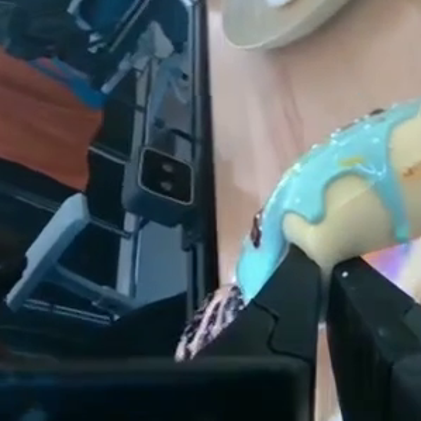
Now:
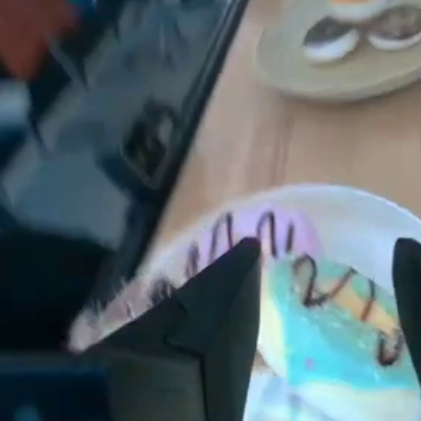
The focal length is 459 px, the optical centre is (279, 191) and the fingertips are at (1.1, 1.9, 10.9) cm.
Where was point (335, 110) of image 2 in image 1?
[322, 35]
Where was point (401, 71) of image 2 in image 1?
out of view
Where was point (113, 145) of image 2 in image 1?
[135, 186]
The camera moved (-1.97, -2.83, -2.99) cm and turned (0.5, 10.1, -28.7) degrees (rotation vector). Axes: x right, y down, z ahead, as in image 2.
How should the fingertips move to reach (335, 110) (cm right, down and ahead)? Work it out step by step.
In image 1: (322, 35)
Lens distortion: small
Corrected for the turn = (322, 35) rotated by (-0.5, -10.1, 28.7) degrees = (312, 61)
Shift in y = 61 - 110 = -49 px
Pixels from centre = 61 - 191 = -130 px
Depth = (focal length × move down - pixels from centre × move ahead) / shift = (459 × (-2.83) - (-130) × (-2.99)) / (-49) = (-1298.97 - 388.7) / (-49) = -1687.67 / (-49) = 34.4 cm
Right of the camera = (x - centre x) × depth / focal length = (335 - 279) × 34.4 / 459 = 4.2 cm
Down from the camera = (y - centre y) × depth / focal length = (110 - 191) × 34.4 / 459 = -6.1 cm
Offset = (right, down, depth) - fingertips = (4.2, -6.1, 34.4) - (1.1, 1.9, 10.9) = (3.1, -8.0, 23.5) cm
Would the fingertips close on that exact spot? no
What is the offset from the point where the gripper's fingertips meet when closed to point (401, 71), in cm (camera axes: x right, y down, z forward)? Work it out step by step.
In image 1: out of view, so can't triangulate
Depth by eye ≈ 33.7 cm
Right of the camera ≈ 9.1 cm
Down from the camera ≈ -8.9 cm
Offset = (right, down, depth) - fingertips = (9.1, -8.9, 33.7) - (1.1, 1.9, 10.9) = (8.0, -10.8, 22.8) cm
Would the fingertips close on that exact spot? no
